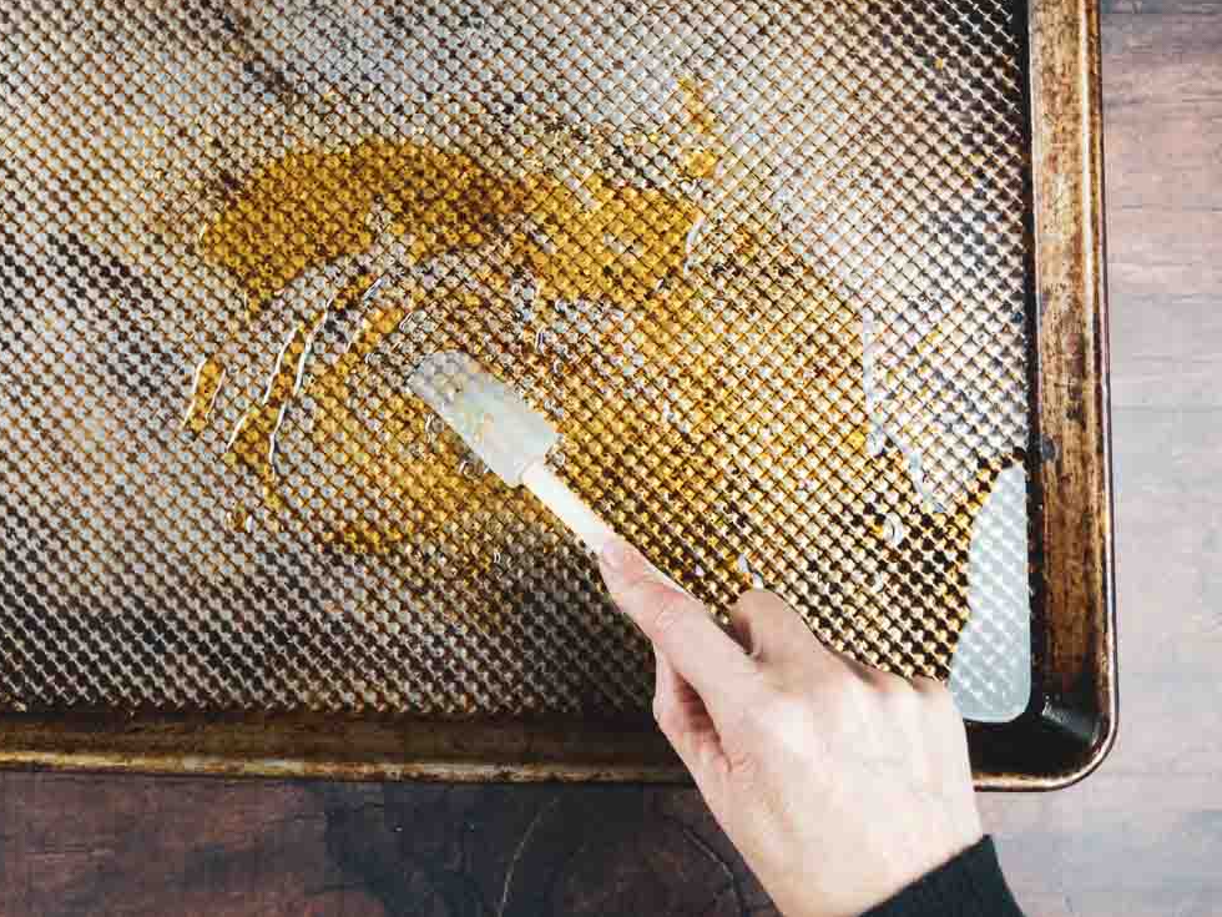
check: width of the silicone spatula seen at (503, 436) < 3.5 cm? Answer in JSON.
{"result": true}
